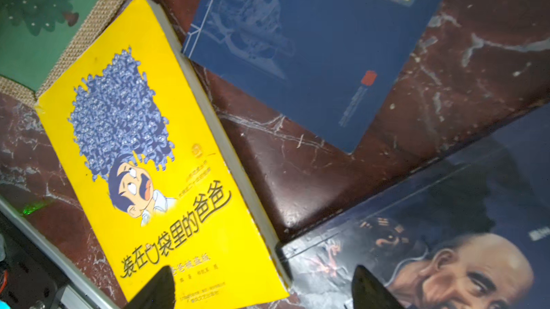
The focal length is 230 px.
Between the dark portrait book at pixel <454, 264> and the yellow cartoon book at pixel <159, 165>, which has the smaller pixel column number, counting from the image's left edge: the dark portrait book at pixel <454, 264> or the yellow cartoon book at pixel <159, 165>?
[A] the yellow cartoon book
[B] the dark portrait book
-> A
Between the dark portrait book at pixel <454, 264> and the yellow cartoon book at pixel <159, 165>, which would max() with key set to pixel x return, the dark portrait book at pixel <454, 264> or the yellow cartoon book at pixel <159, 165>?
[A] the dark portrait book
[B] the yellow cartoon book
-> A
